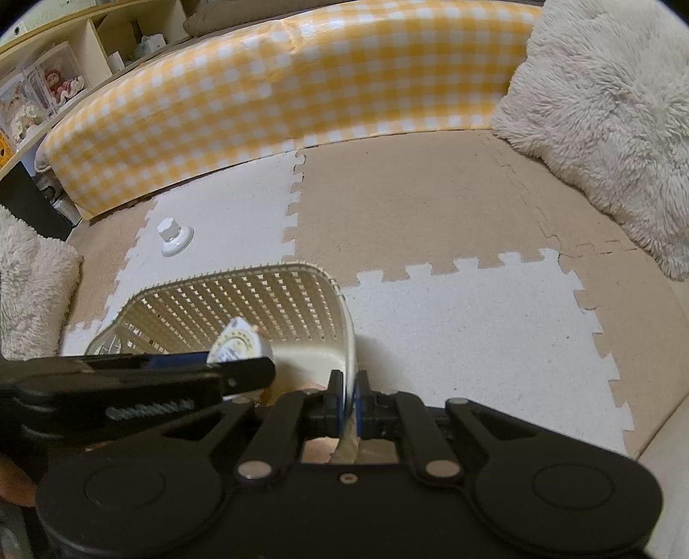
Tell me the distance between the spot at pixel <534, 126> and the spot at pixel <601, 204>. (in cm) The distance is about 14 centimeters.
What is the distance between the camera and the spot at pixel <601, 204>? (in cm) It's roughly 29 centimeters from the lens.
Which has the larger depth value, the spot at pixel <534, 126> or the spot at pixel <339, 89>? The spot at pixel <339, 89> lies farther out.
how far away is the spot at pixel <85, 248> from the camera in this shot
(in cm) Roughly 48 centimeters.
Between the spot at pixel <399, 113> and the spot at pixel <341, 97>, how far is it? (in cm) Close to 10 centimeters.
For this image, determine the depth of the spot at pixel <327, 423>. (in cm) 9 centimeters from the camera.
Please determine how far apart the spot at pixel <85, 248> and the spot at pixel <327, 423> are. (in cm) The distance is about 68 centimeters.
